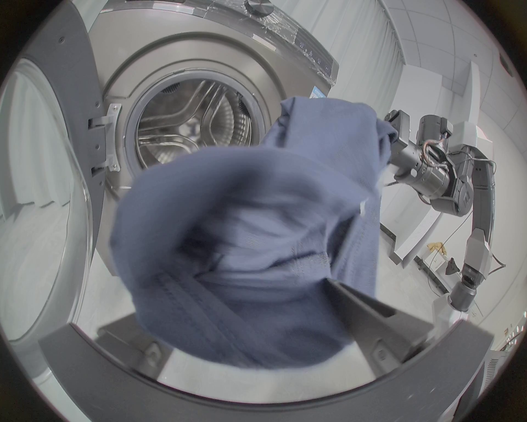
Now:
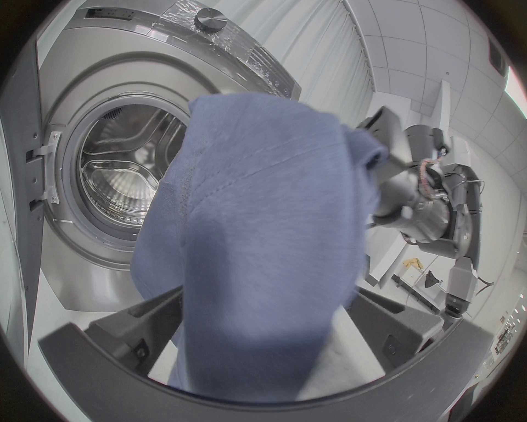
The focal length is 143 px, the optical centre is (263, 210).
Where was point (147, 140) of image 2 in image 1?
[192, 116]
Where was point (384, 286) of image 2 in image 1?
[406, 266]
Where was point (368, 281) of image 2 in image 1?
[392, 258]
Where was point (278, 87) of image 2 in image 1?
[320, 64]
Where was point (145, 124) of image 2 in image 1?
[189, 99]
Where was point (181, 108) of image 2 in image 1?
[240, 83]
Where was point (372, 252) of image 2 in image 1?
[398, 230]
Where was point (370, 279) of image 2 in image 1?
[394, 257]
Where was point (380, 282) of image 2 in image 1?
[403, 261]
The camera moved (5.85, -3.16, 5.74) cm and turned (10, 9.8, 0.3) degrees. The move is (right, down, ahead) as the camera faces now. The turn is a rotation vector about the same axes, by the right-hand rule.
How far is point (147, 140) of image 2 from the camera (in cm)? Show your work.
Match in image 1: (192, 116)
Lens distortion: too large to triangulate
Estimated depth ≈ 36.8 cm
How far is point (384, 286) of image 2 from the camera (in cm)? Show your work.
Match in image 1: (406, 266)
Lens distortion: too large to triangulate
Estimated depth ≈ 124.9 cm
